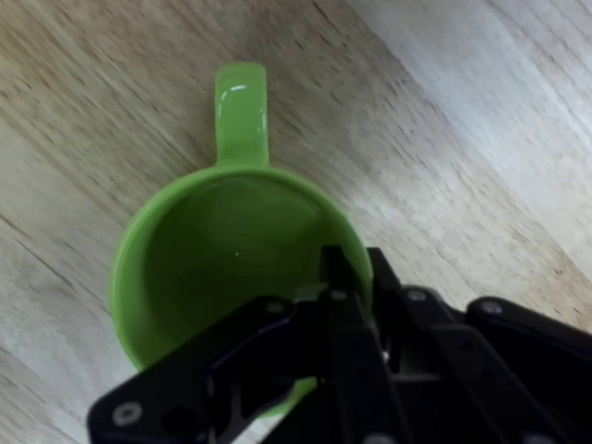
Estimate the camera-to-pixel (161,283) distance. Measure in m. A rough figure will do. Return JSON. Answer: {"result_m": 0.19}
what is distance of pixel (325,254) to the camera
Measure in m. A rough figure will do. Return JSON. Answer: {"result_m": 0.16}
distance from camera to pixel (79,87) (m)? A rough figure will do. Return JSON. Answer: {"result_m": 0.22}
